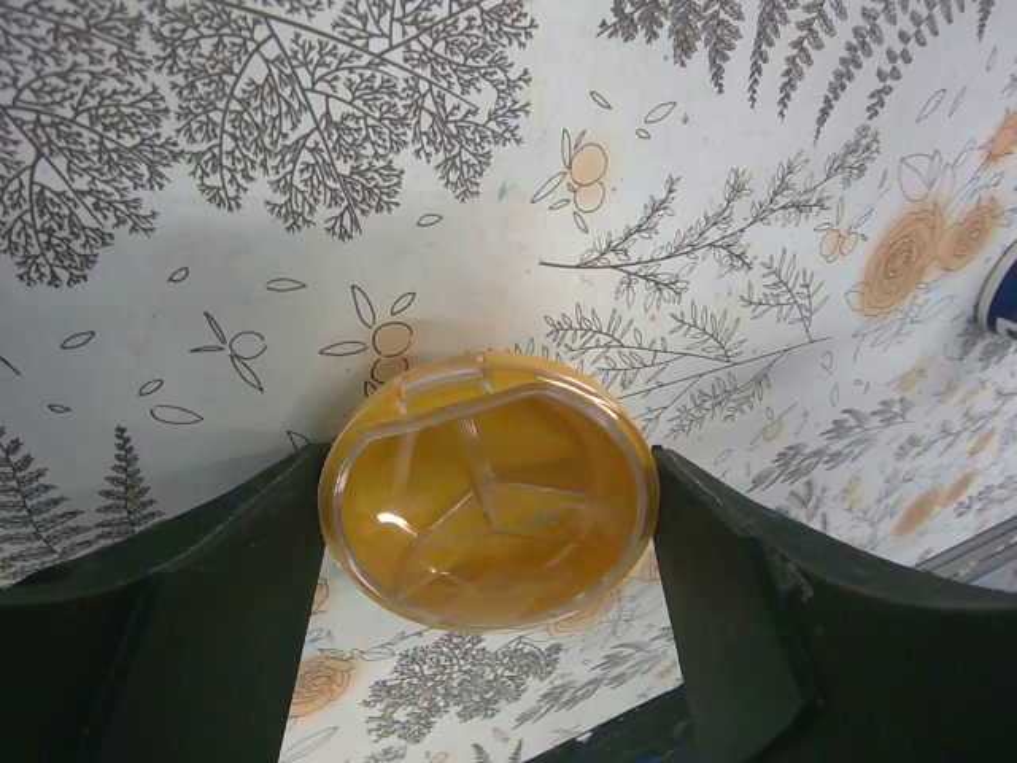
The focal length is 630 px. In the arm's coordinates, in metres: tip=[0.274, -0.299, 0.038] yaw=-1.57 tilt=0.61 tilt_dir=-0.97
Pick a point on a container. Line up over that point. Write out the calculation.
Container: at (488, 491)
Going straight down, the gripper lands at: (490, 462)
Error right in the image ≈ -0.004 m
Error up in the image ≈ -0.002 m
Image right, in the arm's axes = (cos(yaw), sin(yaw)) = (cos(-1.57), sin(-1.57)) = (0.001, -1.000)
Image up, in the arm's axes = (-sin(yaw), cos(yaw)) = (1.000, 0.001)
Move = error right × image right + error up × image up = -0.004 × (0.001, -1.000) + (-0.002) × (1.000, 0.001) = (-0.002, 0.004) m
Goal = tip + move = (0.274, -0.299) + (-0.002, 0.004) = (0.272, -0.295) m
Length of the move = √((-0.002)² + 0.004²) = 0.004 m
Lined up before moving (within 0.02 m)? 0.004 < 0.02, so yes
